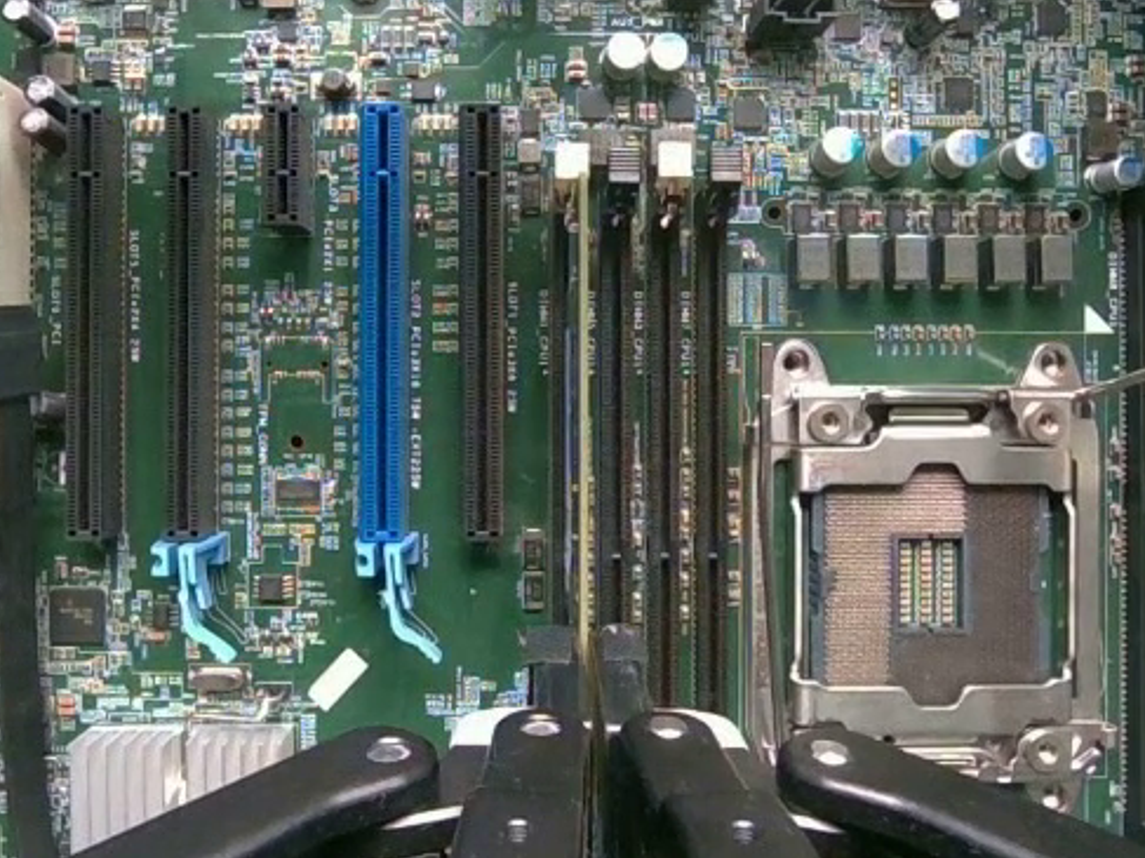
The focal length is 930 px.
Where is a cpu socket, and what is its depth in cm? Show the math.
Position in the image: (936, 515)
Opposite edges: (784, 578), (1104, 567)
Apparent size = sqrt((1104 - 784)**2 + (578 - 567)**2) = 320 px
Actual size ~ 7.2 cm
Depth = focal length * actual size / apparent size = 930 * 7.2 / 320 = 20.9 cm
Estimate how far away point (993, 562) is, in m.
0.200
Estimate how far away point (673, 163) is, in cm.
18.3
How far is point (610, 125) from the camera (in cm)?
20.2
